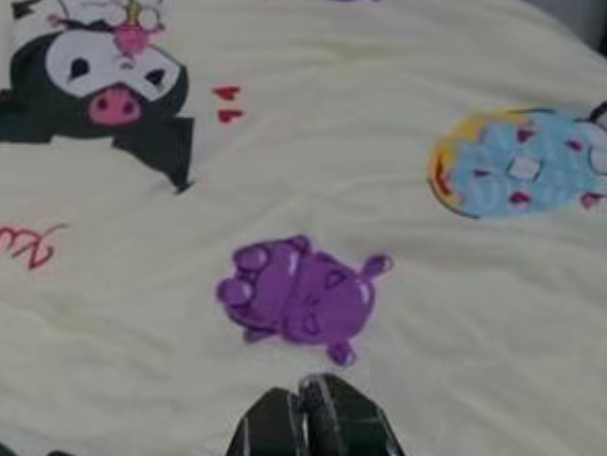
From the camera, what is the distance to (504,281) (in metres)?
0.547

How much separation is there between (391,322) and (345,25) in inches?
12.88

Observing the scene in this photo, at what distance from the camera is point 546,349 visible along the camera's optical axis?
514 mm

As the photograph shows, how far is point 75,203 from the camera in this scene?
2.041ft

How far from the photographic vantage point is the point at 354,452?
84mm

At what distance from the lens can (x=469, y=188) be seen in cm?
60.1

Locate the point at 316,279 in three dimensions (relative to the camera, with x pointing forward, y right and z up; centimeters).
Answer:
(56.3, 0.9, -3.5)

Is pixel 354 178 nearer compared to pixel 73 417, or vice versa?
pixel 73 417

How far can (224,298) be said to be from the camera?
557mm

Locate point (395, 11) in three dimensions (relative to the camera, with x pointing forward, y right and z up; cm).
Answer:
(76.6, 8.2, 19.4)

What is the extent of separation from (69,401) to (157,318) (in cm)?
8.4

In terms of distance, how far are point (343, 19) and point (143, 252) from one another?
307 millimetres

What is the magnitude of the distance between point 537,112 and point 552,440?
275mm

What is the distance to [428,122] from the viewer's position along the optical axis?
655 millimetres

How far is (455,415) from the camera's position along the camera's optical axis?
48.6cm

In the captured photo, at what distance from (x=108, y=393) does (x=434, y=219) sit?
0.820 feet

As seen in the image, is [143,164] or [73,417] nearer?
[73,417]

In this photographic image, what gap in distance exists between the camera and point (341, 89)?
27.39 inches

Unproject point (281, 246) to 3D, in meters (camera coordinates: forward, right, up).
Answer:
(0.585, -0.015, -0.013)

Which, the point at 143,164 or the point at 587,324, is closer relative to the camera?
the point at 587,324

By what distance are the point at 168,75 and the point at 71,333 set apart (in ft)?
0.895
